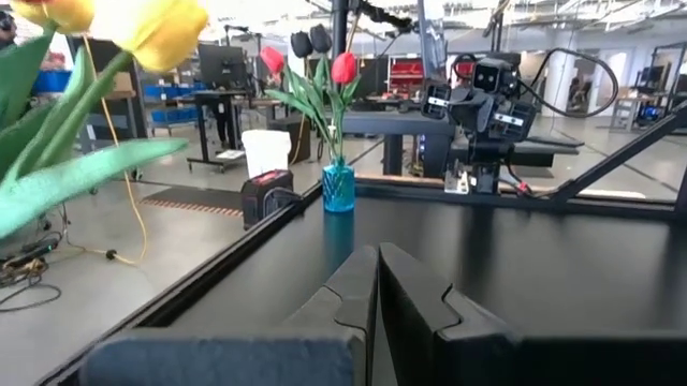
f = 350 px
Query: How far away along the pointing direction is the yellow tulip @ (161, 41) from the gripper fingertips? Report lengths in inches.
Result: 3.7 in forward.
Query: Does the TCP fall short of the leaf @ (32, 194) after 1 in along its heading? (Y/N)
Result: Y
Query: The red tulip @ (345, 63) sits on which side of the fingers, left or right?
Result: Left, I think.
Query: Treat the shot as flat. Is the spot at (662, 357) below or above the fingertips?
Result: In the shot, the spot at (662, 357) is below the fingertips.
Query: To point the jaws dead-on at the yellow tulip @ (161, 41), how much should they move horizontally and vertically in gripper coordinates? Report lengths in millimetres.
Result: The alignment correction needed for the yellow tulip @ (161, 41) in the gripper frame is 104 mm to the left and 70 mm up.
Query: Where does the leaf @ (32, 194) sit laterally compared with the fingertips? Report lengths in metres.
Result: It's 0.147 m to the left.
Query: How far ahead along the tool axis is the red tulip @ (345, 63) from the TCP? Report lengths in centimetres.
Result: Close to 43.1 cm.
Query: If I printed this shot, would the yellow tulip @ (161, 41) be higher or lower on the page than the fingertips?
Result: The yellow tulip @ (161, 41) is higher in the shot.
